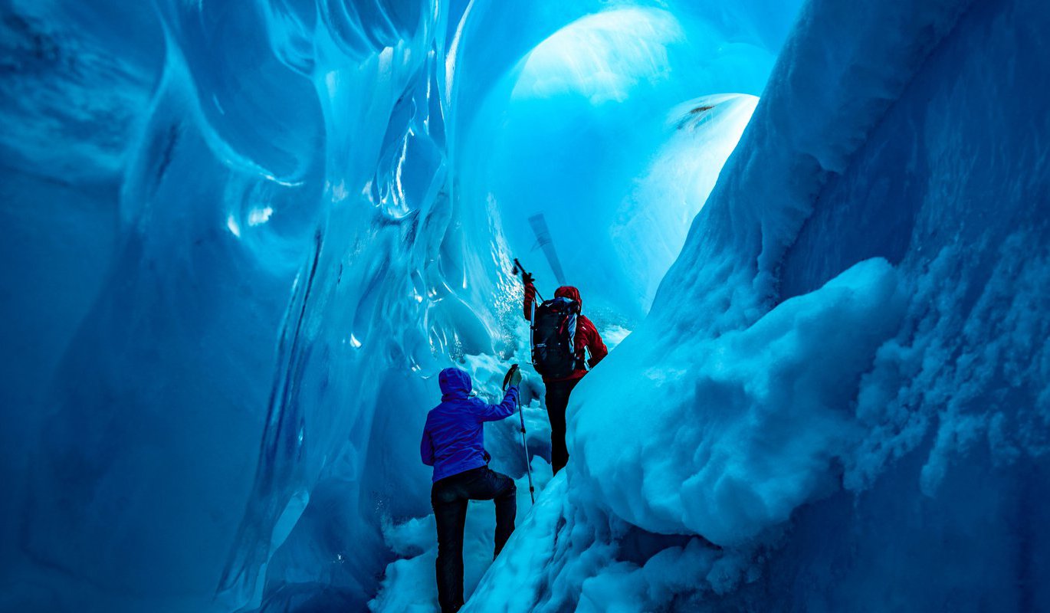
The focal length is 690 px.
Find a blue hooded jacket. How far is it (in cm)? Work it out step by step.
Location: (460, 425)
Edges: (434, 480), (470, 375)
Span in pixels = sqrt((470 - 434)^2 + (480 - 375)^2) = 111 px
Actual span: about 77.2 cm
Depth = focal length * actual span / span in pixels = 690 * 77.2 / 111 = 479.9 cm
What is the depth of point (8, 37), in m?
2.638
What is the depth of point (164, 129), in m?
3.161
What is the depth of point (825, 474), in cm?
223.4
